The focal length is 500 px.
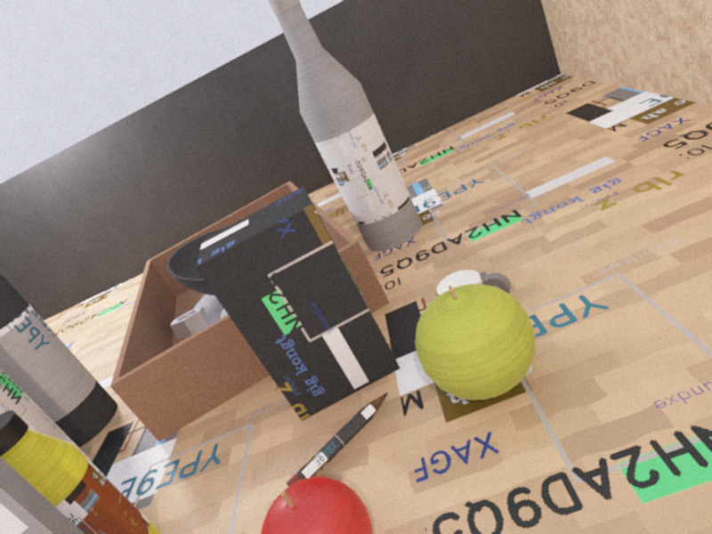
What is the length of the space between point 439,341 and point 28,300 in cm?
106.3

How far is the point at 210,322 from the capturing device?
0.638 m

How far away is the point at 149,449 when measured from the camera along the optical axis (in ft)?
1.567

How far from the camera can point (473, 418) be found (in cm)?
33.4

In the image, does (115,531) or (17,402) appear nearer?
(115,531)

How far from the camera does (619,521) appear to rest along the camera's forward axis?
241mm

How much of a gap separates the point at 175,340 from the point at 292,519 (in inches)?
18.04

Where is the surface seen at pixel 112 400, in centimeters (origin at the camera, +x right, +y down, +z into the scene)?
(-28.2, 15.4, 58.1)

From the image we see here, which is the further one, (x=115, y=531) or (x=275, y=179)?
(x=275, y=179)

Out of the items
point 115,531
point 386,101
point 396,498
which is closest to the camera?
point 396,498

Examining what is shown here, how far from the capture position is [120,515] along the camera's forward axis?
341 millimetres

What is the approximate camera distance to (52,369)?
519mm

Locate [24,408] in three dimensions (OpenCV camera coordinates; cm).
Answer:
(-29.7, 12.6, 45.0)

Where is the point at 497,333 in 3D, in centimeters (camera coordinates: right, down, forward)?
(8.6, 4.0, 30.5)

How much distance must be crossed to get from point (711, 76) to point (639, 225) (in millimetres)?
242

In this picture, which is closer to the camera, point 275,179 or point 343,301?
point 343,301

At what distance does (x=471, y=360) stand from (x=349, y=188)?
327 mm

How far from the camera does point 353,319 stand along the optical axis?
38.7cm

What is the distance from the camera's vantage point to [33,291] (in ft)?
3.485

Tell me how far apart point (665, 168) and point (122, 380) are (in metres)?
0.550

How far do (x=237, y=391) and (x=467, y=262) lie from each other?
26.1 centimetres

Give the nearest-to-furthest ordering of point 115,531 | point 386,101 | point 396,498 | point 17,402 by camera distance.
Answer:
1. point 396,498
2. point 115,531
3. point 17,402
4. point 386,101

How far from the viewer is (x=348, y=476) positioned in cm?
34.0
